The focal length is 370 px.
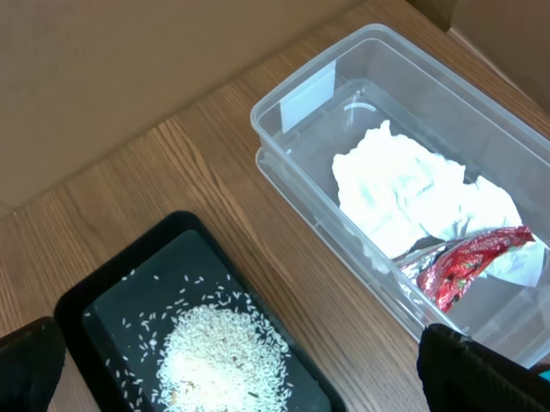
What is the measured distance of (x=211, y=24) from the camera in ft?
1.39

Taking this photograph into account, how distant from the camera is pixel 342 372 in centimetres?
38.2

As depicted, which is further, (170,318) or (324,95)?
(324,95)

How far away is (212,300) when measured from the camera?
406mm

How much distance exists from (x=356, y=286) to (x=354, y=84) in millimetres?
249

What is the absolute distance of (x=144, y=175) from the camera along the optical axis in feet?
1.53

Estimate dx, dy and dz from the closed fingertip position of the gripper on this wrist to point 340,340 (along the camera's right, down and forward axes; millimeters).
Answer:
(77, 106, 298)

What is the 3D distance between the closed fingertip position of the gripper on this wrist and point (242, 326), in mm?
317

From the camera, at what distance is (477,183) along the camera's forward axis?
1.390ft

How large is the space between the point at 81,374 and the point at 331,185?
0.34m

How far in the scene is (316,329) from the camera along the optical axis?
397mm

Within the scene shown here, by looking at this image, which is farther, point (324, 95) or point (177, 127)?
point (177, 127)

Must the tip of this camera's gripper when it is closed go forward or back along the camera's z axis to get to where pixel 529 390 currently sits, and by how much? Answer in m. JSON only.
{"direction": "back", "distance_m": 0.029}

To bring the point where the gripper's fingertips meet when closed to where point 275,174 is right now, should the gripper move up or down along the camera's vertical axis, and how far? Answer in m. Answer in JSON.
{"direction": "up", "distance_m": 0.072}

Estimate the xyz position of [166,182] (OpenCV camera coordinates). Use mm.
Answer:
(-138, -30, 463)

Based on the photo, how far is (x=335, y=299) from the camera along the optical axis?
408 mm

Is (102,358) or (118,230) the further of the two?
(118,230)

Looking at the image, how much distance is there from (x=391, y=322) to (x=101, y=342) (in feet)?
1.03

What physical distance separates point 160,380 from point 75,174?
283mm

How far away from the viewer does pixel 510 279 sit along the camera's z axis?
1.290 feet

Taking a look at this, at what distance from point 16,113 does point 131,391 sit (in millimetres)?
311

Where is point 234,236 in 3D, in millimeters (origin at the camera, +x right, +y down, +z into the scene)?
(-49, 36, 436)

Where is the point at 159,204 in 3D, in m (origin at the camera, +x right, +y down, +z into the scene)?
(-0.144, -0.002, 0.453)

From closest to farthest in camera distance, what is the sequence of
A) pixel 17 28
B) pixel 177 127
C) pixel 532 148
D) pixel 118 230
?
pixel 17 28
pixel 532 148
pixel 118 230
pixel 177 127

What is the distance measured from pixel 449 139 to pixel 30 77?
0.45 m

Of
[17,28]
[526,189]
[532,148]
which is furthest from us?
[526,189]

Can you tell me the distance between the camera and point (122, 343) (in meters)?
0.39
